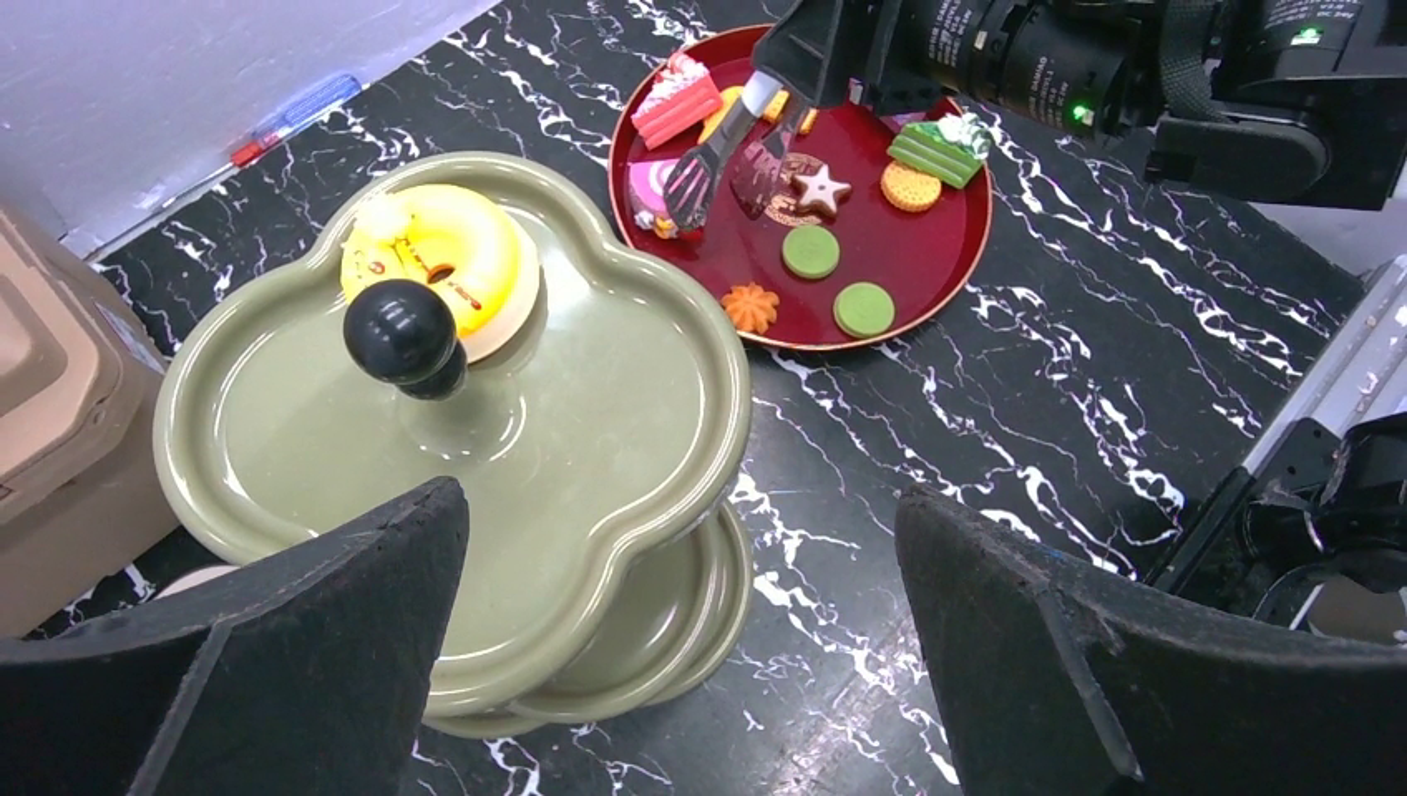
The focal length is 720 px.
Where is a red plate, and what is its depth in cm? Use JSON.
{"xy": [911, 252], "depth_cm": 56.7}
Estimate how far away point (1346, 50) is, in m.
0.23
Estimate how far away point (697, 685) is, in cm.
45.4
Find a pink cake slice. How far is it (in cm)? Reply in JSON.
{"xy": [681, 100], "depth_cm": 56.3}
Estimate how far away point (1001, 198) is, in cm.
59.5
